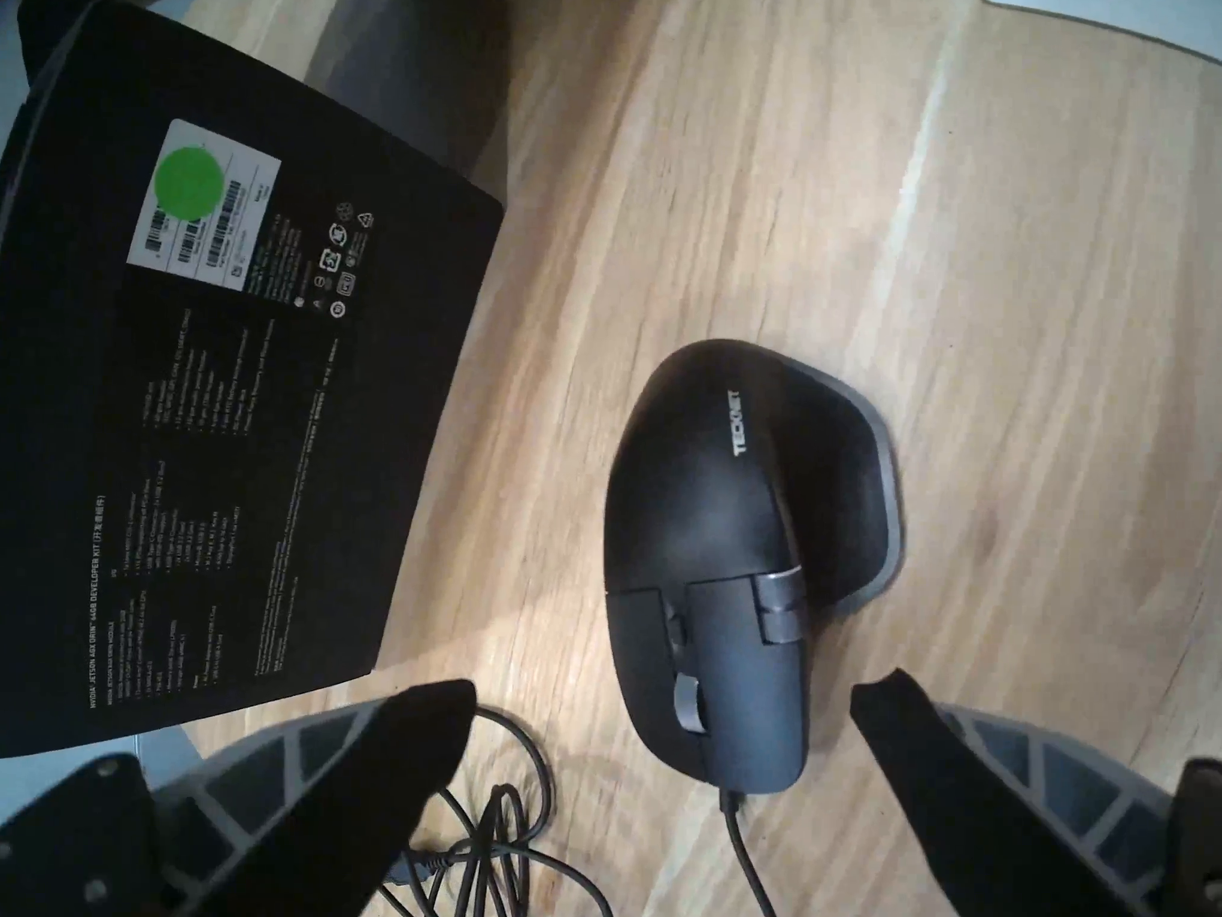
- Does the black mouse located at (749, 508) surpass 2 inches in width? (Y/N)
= Y
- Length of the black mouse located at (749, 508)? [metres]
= 0.116
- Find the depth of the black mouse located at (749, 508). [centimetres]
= 12.9
